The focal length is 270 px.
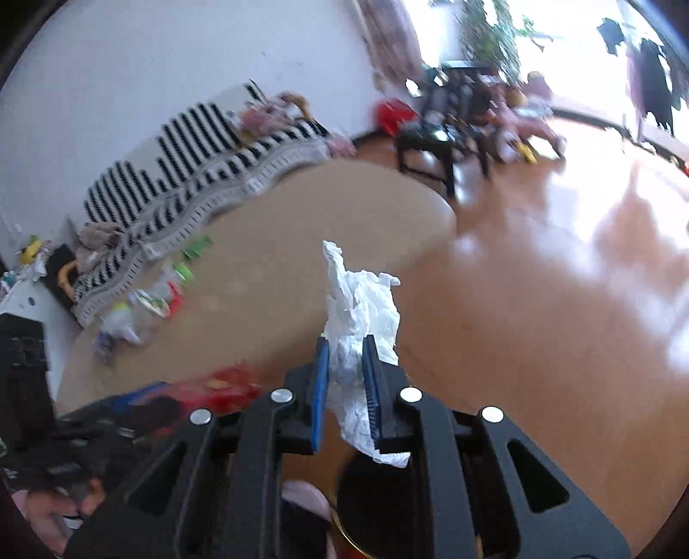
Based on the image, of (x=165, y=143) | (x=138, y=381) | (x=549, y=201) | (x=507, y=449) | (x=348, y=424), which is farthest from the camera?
(x=165, y=143)

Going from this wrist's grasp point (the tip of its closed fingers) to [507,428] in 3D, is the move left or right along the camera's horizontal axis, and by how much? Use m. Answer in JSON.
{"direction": "right", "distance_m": 0.045}

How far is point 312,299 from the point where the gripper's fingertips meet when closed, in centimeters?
21.1

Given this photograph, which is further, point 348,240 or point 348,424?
point 348,240

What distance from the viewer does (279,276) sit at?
1.299 ft

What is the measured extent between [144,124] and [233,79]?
723 mm

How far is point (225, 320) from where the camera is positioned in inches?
14.42

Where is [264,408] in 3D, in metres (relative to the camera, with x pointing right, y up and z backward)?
(-0.024, -0.037, -0.069)

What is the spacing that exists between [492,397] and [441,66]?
113.54 inches

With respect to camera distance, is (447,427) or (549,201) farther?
(549,201)

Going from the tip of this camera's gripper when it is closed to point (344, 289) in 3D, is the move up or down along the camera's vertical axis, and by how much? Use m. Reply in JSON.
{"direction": "up", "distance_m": 0.033}

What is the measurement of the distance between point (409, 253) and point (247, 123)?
4.805ft

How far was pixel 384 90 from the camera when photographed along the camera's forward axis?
204.1cm

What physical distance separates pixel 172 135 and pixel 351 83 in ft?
5.056

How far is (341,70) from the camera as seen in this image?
1.759 meters

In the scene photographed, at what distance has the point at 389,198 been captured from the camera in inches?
17.85

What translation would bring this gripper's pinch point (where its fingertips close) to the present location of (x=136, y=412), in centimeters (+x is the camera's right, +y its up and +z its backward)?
(-15.9, -6.2, -0.6)

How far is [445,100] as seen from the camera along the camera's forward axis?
6.355 feet

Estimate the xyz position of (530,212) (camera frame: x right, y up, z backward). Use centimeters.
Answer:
(83.1, 31.5, -95.3)

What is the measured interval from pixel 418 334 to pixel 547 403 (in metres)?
0.437

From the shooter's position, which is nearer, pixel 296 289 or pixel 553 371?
pixel 296 289

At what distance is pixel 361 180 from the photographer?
1.810ft

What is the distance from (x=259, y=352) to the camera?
0.301 m

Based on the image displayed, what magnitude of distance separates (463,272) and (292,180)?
63.6 cm

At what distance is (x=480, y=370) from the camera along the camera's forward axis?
610mm

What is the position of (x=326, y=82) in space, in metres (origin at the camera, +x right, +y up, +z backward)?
(-0.161, 1.676, -1.758)

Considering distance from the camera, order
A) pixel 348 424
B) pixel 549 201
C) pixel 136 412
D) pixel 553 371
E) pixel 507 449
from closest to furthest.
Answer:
pixel 507 449 < pixel 348 424 < pixel 136 412 < pixel 553 371 < pixel 549 201
